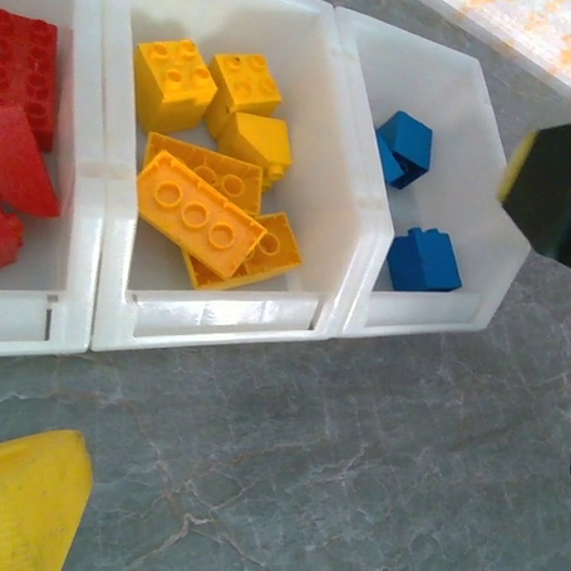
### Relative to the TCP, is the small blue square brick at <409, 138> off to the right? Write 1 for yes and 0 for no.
1

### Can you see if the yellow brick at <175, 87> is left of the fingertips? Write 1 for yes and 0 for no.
1

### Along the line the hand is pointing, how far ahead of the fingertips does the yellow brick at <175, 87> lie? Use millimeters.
The yellow brick at <175, 87> is 194 millimeters ahead.

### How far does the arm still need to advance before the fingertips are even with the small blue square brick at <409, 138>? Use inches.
Looks like 11.1 inches.

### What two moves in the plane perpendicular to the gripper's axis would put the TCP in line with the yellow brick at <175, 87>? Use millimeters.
Go 78 millimeters to the left and 47 millimeters up.

